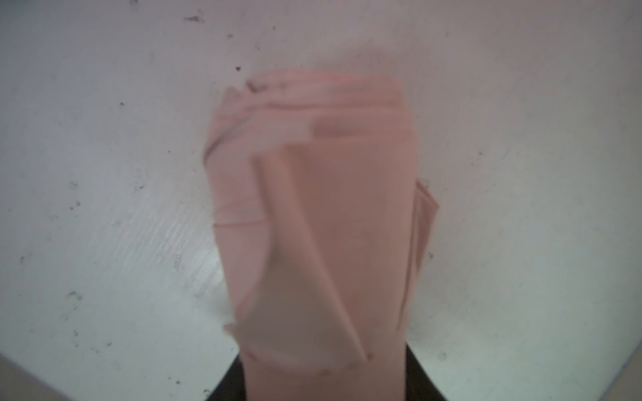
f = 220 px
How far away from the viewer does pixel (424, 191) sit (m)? 0.091
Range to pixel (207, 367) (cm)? 9.9
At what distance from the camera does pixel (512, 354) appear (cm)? 10.1
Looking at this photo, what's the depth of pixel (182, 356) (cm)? 9.8
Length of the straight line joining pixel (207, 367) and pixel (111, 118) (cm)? 10.3
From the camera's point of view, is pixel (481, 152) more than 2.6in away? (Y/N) Y
